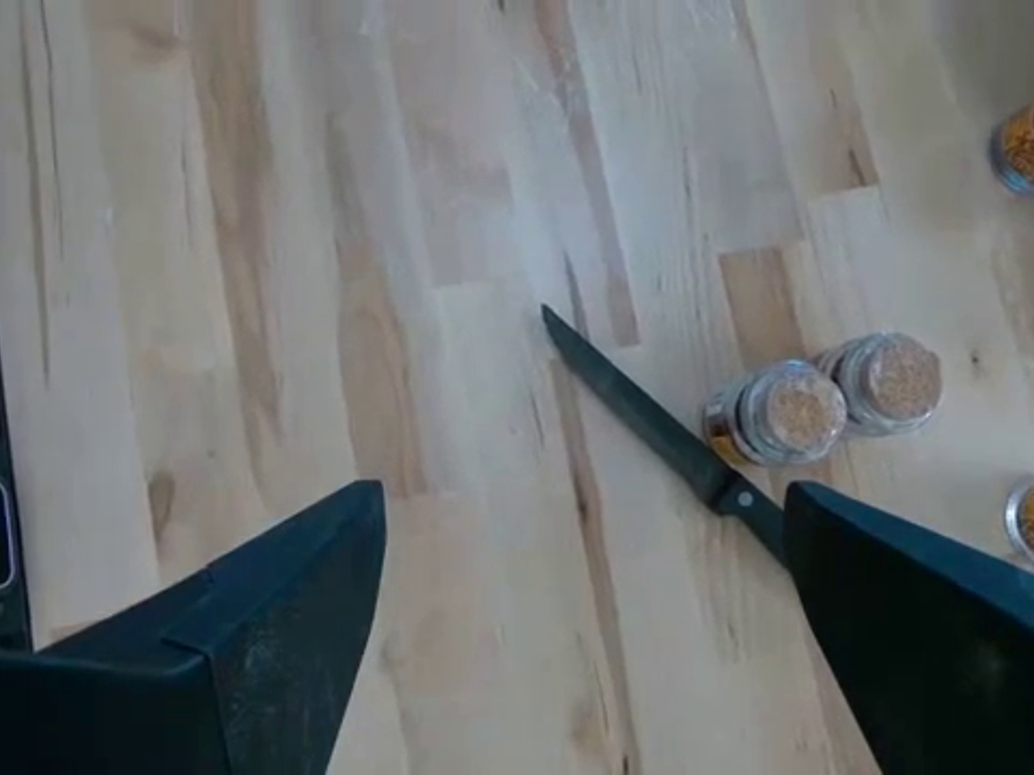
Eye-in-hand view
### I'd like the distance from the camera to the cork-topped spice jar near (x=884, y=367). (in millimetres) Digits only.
257

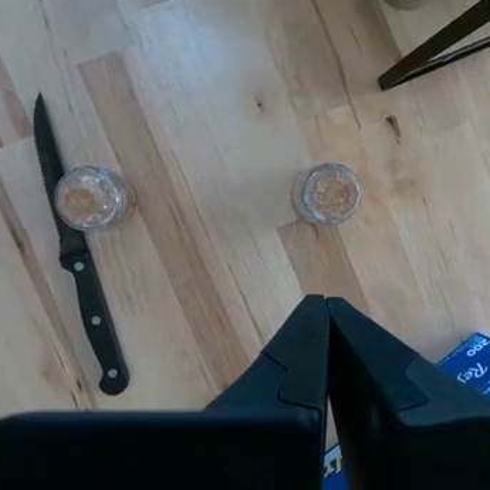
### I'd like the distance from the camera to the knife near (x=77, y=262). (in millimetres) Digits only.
318

